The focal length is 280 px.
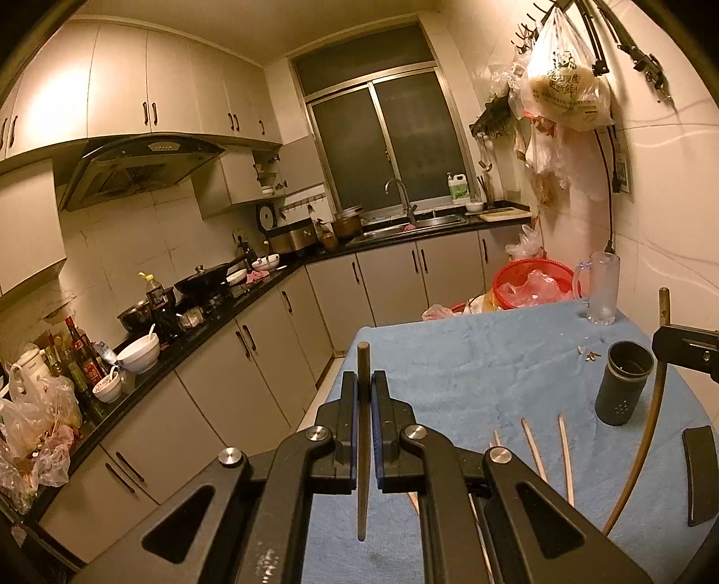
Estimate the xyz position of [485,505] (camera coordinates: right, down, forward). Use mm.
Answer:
(35, 55, 56)

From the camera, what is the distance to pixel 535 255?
45.79 inches

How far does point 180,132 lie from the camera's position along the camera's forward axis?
0.930 m

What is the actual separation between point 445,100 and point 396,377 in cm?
212.2

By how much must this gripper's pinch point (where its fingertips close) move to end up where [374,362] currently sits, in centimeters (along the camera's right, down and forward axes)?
(3.2, 8.0, 45.3)

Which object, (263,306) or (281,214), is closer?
(263,306)

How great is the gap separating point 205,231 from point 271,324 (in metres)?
0.851

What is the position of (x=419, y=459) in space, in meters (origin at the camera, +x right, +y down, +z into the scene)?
(0.018, 0.045, 0.071)

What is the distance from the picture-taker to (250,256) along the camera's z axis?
1758mm

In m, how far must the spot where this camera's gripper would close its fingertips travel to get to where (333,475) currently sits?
0.065

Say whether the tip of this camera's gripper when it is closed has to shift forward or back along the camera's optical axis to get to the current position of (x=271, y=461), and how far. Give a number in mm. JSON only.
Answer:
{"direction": "back", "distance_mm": 61}

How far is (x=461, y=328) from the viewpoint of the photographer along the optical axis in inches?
24.17

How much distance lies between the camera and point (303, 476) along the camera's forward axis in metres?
0.062

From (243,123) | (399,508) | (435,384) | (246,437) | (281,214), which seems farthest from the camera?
(281,214)

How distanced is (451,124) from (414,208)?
780 millimetres

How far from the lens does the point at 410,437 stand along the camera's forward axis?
0.076 meters

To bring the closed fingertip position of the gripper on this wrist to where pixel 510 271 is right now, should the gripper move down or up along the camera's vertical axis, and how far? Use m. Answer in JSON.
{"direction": "up", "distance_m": 0.177}

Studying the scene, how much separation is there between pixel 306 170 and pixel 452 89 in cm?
131.7

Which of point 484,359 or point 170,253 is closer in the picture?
point 484,359

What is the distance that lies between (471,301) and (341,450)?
1046 millimetres

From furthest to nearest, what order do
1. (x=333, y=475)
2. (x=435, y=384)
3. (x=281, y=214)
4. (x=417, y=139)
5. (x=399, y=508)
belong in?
(x=281, y=214)
(x=417, y=139)
(x=435, y=384)
(x=399, y=508)
(x=333, y=475)

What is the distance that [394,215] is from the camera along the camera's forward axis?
204.7 cm

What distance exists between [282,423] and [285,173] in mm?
1852

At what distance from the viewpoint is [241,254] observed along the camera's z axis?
1.814 meters

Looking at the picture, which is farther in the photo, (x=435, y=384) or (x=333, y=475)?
(x=435, y=384)

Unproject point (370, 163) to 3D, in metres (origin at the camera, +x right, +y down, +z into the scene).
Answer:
(0.086, -1.133, 1.947)

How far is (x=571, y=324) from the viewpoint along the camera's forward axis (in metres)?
0.483
